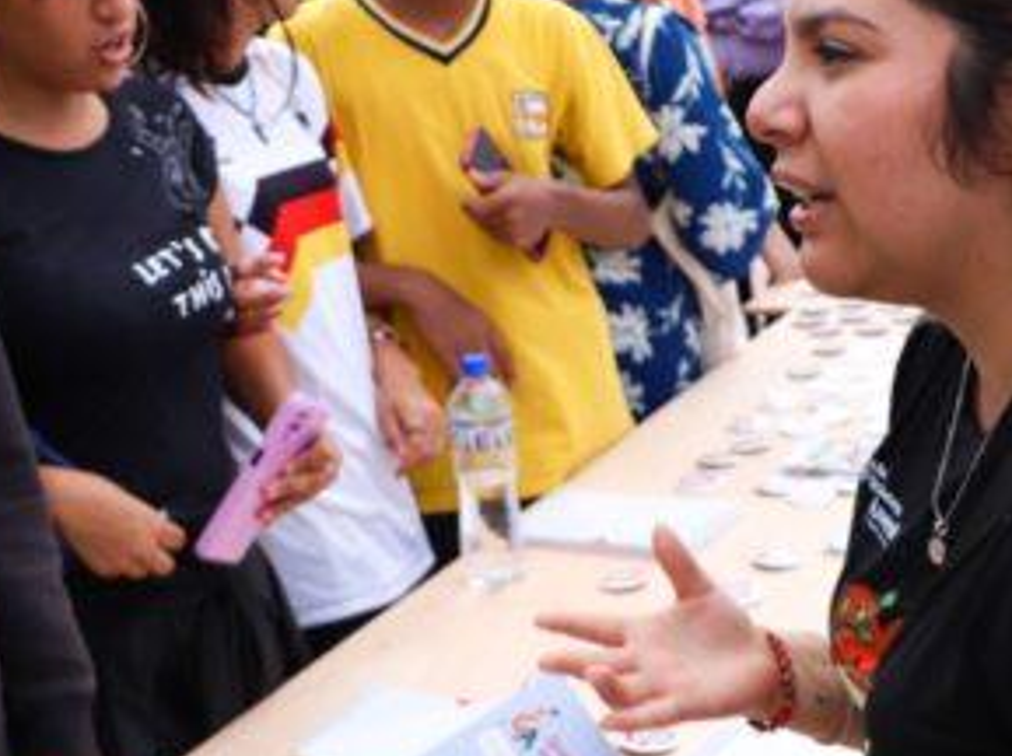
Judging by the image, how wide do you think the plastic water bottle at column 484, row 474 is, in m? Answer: 0.06
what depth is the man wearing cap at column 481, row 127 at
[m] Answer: 2.38
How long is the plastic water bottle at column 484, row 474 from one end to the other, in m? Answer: 0.23
